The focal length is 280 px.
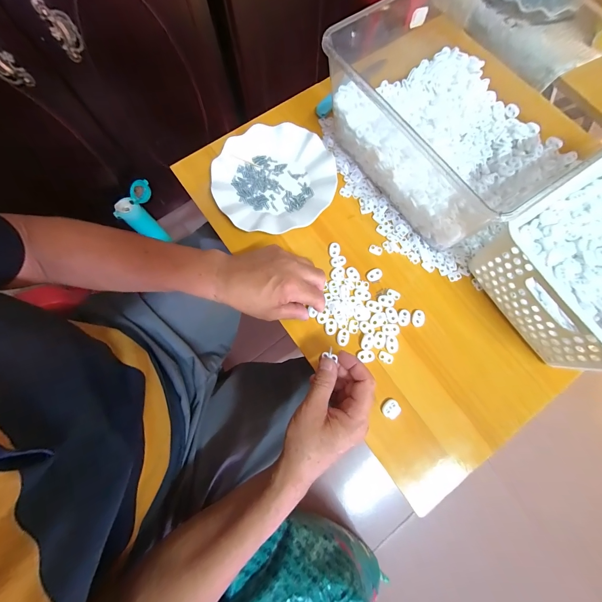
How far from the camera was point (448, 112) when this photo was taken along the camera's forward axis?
0.434m

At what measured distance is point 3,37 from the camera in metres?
0.444

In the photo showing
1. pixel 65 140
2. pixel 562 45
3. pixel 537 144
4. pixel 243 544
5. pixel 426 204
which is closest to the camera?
pixel 243 544

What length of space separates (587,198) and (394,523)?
0.855 metres

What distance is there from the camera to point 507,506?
4.647ft

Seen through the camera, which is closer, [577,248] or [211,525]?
[211,525]

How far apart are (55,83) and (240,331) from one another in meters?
0.669

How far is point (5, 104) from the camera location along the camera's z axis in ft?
1.638

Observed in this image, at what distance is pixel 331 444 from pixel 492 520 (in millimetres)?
1906

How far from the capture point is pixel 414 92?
1.458 feet

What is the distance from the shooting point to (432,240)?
389 millimetres

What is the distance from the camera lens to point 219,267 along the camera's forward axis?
31.2 centimetres

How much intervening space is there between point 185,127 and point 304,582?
3.283ft

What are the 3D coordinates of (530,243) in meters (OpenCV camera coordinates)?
(0.309, -0.078, 0.374)

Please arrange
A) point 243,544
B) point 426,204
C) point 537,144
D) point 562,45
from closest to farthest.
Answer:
point 243,544
point 426,204
point 537,144
point 562,45

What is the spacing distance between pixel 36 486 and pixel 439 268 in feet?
1.556

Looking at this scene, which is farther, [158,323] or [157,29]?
[157,29]

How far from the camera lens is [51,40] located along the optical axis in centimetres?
47.9

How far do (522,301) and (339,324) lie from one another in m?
0.218

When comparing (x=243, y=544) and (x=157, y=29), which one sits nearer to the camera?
(x=243, y=544)

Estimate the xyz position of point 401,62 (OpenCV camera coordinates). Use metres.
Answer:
(0.181, -0.428, 0.499)

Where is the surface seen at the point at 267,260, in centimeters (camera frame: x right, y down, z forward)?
(-3.8, -4.6, 31.6)

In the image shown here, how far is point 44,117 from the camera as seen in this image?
548 mm
